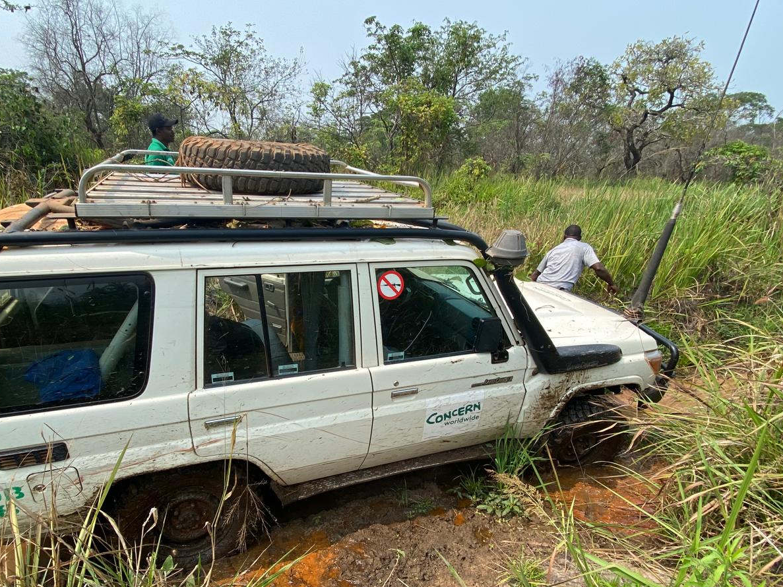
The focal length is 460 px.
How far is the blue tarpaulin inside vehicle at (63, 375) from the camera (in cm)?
194.3
